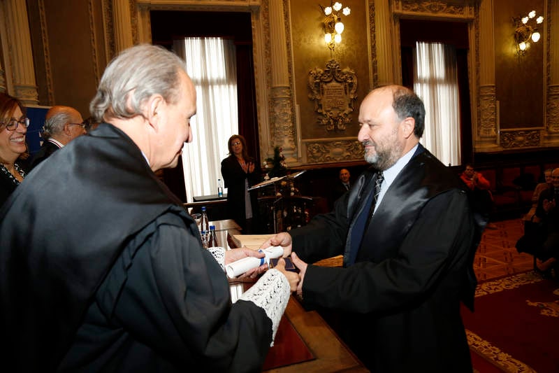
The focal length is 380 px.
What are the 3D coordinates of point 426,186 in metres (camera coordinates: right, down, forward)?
(0.63, 0.00, 1.62)

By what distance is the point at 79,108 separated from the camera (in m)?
7.10

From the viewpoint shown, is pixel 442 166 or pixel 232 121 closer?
pixel 442 166

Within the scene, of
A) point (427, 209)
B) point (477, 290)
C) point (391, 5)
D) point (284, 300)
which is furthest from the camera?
point (391, 5)

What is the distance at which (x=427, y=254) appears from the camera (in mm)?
1504

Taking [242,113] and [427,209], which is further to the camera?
[242,113]

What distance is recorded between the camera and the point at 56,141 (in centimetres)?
337

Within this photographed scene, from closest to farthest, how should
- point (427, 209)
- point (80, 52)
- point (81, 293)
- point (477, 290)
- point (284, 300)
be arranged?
point (81, 293) → point (284, 300) → point (427, 209) → point (477, 290) → point (80, 52)

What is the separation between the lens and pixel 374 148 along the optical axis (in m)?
1.81

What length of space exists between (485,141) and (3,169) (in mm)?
10313

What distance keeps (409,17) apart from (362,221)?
8.52 metres

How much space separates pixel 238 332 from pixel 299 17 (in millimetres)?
8025

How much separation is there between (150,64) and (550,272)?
18.3 feet

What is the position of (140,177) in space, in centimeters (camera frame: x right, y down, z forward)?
(-34, -2, 93)

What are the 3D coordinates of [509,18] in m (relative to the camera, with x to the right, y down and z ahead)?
(5.91, -4.31, 9.76)

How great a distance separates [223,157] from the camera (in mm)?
8281

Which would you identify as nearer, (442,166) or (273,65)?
(442,166)

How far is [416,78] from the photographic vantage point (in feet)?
31.7

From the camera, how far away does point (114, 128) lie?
1010mm

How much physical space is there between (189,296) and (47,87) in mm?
7510

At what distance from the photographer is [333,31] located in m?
8.11

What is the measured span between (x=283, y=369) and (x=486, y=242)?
256 inches

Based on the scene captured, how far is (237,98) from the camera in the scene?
8109 mm
